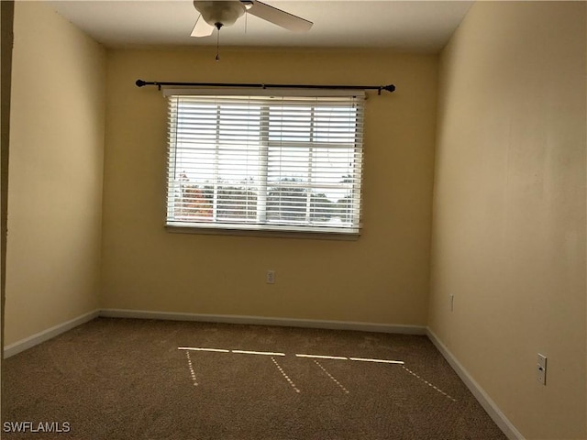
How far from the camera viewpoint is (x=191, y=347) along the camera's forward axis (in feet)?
10.3

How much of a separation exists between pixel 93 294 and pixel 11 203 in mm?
1318

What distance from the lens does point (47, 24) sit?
307cm

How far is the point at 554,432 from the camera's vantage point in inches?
63.1

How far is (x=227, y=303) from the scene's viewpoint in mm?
3854

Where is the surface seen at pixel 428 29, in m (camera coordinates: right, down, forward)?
(1.05, -1.48, 3.25)

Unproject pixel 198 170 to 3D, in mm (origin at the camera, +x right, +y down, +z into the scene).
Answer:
(-871, -450, 3828)

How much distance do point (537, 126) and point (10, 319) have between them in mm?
3319

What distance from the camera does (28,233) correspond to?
9.69ft

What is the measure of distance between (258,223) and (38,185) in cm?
173

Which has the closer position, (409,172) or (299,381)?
(299,381)

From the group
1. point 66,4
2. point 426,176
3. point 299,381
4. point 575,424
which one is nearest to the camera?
point 575,424

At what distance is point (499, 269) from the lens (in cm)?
219

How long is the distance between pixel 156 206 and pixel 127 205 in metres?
0.28

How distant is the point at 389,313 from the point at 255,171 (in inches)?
69.0

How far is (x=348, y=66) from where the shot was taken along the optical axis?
3.76 metres

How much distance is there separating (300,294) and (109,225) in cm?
190

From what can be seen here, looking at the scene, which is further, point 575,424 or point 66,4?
point 66,4

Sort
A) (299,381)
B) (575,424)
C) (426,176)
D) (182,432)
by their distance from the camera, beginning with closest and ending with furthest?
(575,424) → (182,432) → (299,381) → (426,176)

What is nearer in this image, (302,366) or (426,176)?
(302,366)

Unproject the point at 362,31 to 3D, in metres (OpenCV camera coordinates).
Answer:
(0.55, -1.51, 3.34)

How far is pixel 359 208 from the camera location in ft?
12.2

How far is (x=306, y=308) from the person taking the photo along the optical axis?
12.5 ft
